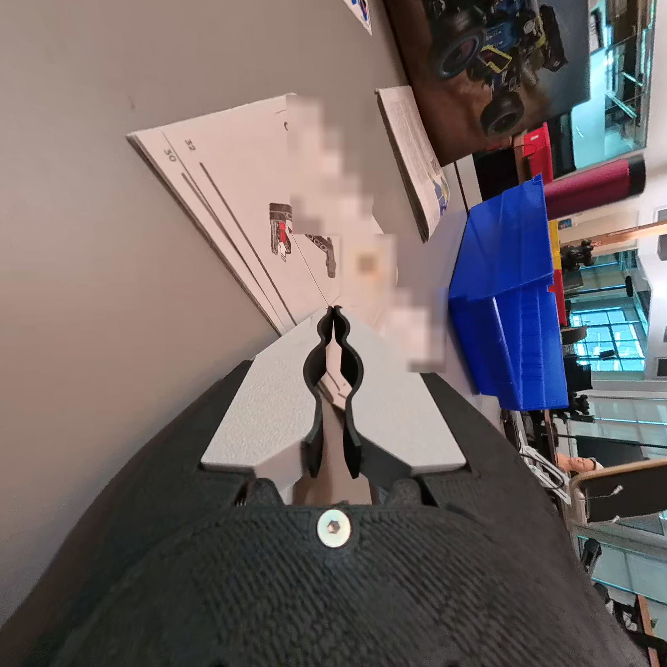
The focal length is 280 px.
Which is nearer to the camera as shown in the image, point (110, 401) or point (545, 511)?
point (545, 511)

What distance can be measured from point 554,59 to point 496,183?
1505 millimetres

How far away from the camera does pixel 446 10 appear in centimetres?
25.1

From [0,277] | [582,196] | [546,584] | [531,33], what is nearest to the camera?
[546,584]

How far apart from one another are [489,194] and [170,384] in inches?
73.28

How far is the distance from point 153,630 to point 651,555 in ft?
25.288

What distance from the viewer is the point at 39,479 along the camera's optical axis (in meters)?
0.067

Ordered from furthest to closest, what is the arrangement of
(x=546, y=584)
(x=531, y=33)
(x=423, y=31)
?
(x=423, y=31) > (x=531, y=33) > (x=546, y=584)

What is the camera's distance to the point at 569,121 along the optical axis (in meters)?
1.998

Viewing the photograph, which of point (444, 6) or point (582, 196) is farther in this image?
point (582, 196)

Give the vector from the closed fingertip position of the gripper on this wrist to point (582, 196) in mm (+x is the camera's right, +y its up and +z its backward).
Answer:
(389, 200, -285)

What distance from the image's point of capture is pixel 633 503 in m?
0.778

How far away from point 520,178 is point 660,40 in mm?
6021

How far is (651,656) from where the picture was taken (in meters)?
1.449

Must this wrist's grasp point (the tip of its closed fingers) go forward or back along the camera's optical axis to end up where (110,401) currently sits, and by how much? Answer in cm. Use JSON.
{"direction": "back", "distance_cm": 7.3}

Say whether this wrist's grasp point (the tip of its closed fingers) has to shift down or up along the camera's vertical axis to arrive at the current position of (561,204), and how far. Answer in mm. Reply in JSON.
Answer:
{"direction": "up", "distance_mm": 196}

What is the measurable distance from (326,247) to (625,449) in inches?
241.18

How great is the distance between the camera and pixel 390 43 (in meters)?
0.268

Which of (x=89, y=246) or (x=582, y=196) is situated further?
(x=582, y=196)

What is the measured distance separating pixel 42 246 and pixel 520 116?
0.391m

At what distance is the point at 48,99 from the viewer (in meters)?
0.075

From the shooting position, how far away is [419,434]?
0.071 m

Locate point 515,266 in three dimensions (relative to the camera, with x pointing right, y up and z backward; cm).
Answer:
(19.6, 7.2, -30.1)

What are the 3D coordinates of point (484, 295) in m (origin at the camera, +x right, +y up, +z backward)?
(0.159, 0.040, -0.295)

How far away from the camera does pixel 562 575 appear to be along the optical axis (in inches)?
1.87

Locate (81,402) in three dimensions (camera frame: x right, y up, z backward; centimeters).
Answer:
(-6.7, -1.8, -7.4)

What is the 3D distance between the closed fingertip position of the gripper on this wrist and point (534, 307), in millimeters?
502
